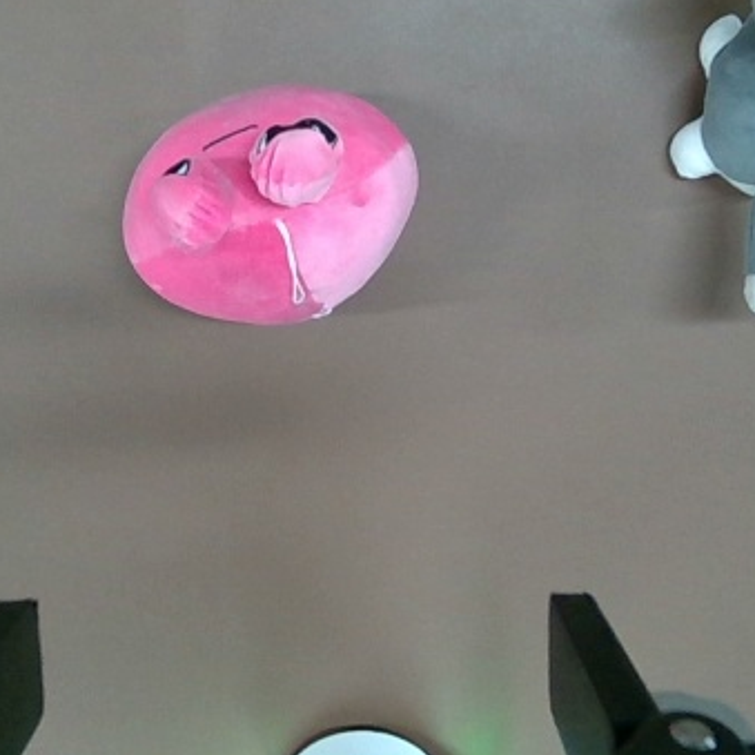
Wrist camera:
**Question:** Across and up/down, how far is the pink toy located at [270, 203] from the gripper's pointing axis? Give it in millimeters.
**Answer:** left: 31 millimeters, up: 75 millimeters

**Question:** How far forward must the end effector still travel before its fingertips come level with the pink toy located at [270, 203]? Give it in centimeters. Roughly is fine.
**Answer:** 32 centimeters

